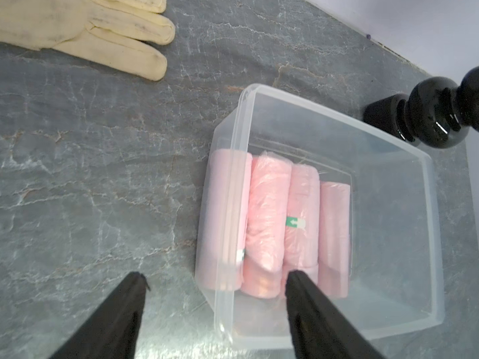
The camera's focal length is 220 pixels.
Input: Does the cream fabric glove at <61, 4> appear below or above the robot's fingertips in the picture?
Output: Above.
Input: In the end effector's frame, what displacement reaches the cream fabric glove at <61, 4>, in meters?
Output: Left by 0.14 m; up by 0.11 m; forward by 0.19 m.
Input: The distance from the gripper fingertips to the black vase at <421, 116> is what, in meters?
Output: 0.40 m.
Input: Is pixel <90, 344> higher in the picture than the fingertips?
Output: No.
